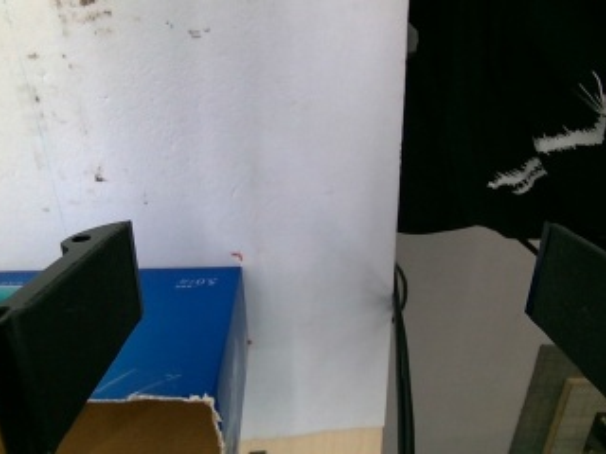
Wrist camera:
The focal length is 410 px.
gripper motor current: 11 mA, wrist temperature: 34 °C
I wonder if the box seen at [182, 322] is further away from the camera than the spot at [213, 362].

Yes.

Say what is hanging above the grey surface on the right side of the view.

A black cloth with a white design

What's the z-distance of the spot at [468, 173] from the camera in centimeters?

42.3

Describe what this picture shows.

Between two black gripper fingers, a torn-open blue cardboard box sits by a stained white panel, with black cables and a dark cloth with a white design on the right.

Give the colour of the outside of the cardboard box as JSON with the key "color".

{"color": "blue"}

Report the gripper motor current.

11 mA

